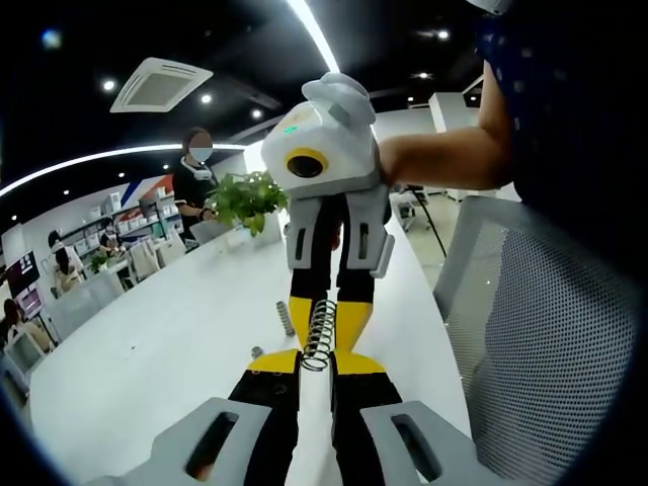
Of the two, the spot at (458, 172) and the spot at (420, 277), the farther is the spot at (420, 277).
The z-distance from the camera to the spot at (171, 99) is 1.59 m.
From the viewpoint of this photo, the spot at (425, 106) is 4.03 m away.
